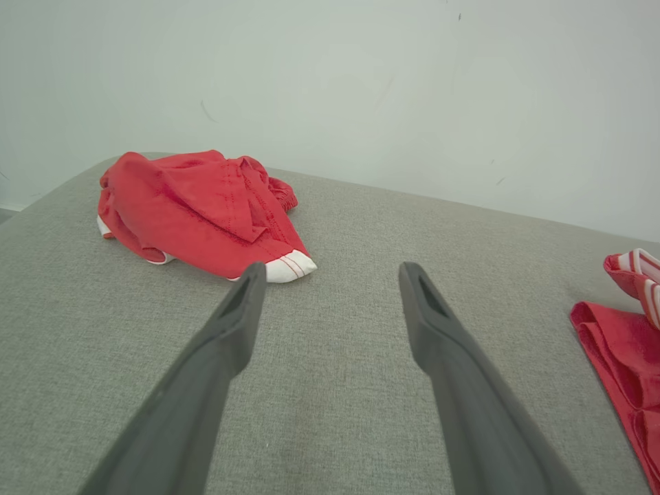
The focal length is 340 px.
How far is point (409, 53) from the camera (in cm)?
52.7
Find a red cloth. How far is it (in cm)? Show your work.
Pixel: (196, 205)
Opposite edges: (100, 217), (284, 212)
Span in the image = √((284 − 100)² + (217 − 212)²) = 184 px
Real span ≈ 14.8 cm
Depth = focal length × real span / span in the image = 340 × 14.8 / 184 = 27.3 cm
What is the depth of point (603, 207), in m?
0.651
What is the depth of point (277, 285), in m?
0.261
